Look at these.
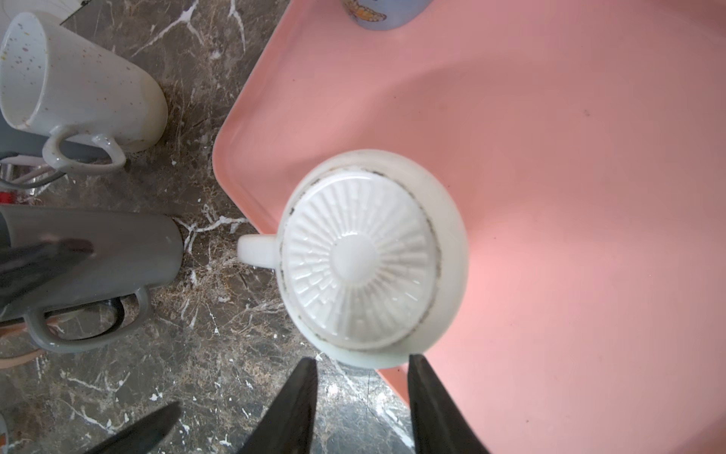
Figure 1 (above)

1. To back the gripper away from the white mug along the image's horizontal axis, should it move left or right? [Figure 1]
right
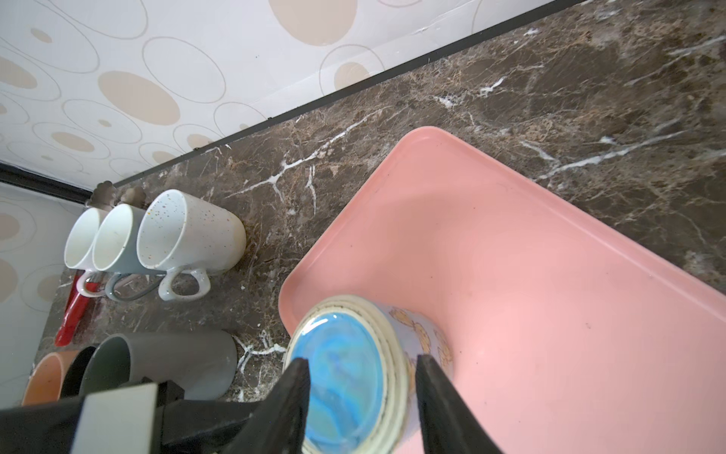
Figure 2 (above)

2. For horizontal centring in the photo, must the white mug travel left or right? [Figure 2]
right
